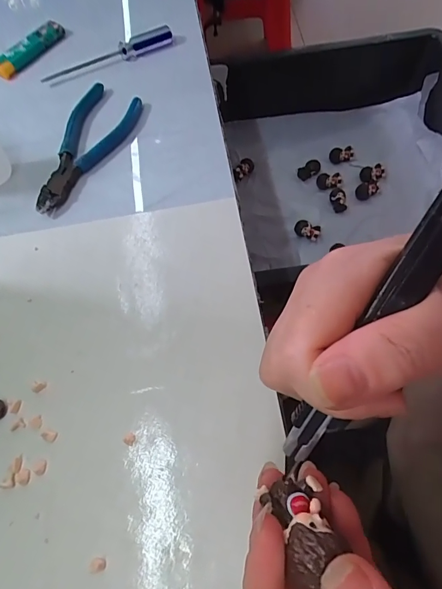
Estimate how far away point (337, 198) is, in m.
0.631
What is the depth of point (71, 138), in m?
0.311
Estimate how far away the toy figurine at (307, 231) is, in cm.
62.3
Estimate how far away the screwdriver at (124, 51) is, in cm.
35.9
